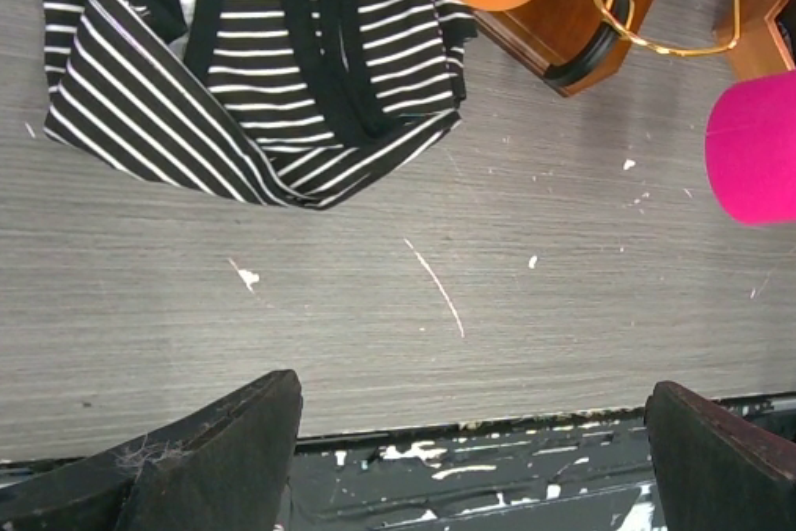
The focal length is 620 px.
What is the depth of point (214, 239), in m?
0.34
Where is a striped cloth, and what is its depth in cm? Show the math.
Pixel: (314, 79)
Edge pixels: (46, 73), (462, 73)
Size in pixels = 462 - 46 = 416 px
True size ≈ 20.8 cm
Depth = focal length * true size / size in pixels = 620 * 20.8 / 416 = 31.0 cm
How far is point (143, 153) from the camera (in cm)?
29.4
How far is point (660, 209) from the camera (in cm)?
47.8
